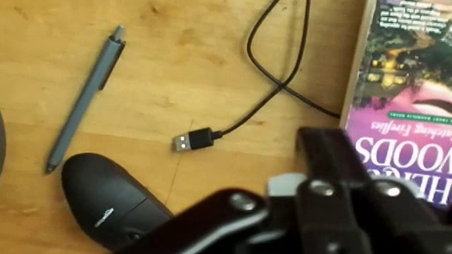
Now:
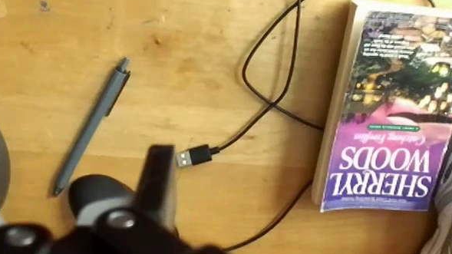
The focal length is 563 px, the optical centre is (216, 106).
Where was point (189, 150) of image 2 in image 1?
[189, 133]
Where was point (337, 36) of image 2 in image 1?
[357, 7]
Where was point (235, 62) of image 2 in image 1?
[241, 35]
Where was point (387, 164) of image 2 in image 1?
[414, 162]
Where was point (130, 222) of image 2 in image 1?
on the gripper
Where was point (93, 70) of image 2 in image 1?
[87, 39]
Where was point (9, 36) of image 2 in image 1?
[2, 0]
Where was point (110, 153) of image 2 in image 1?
[105, 131]
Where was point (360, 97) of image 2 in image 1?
[377, 77]
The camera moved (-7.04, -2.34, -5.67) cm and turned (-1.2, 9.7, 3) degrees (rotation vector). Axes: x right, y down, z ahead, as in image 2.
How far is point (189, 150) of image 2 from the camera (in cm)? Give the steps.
Same point in image 1: (189, 133)
Lens distortion: small
Without the rotation = (189, 133) rotated by (1.2, -9.7, -3) degrees = (93, 126)
Disparity in x = 93 - 189 = -96 px
Pixels from centre = 93 - 216 = -123 px
Depth = (focal length × move right - pixels from centre × move ahead) / disparity = (563 × (-7.04) - (-123) × (-5.67)) / (-96) = (-3963.52 - 697.41) / (-96) = -4660.93 / (-96) = 48.6 cm
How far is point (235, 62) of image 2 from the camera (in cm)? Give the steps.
Same point in image 1: (241, 35)
Lens distortion: small
Without the rotation = (241, 35) rotated by (1.2, -9.7, -3) degrees = (141, 24)
Disparity in x = 141 - 235 = -94 px
Pixels from centre = 141 - 216 = -75 px
Depth = (focal length × move right - pixels from centre × move ahead) / disparity = (563 × (-7.04) - (-75) × (-5.67)) / (-94) = (-3963.52 - 425.25) / (-94) = -4388.77 / (-94) = 46.7 cm
